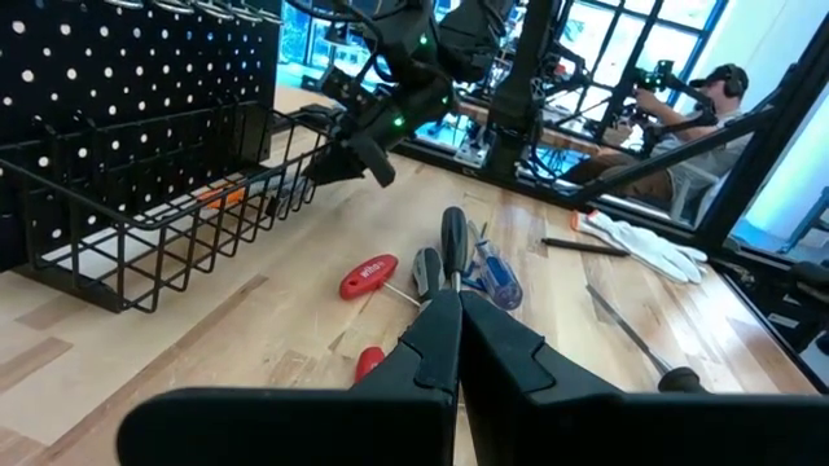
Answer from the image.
Q1. are the fingers sitting to the right of the red key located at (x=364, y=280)? Yes or no?
A1. Yes.

Q2. what's the camera-frame offset from the black-handled screwdriver located at (x=454, y=267) to the red key located at (x=364, y=280) (left/right, up/down, forward/back)? Measure in m. Positive means left and down and forward.
A2. +0.076, +0.009, -0.028

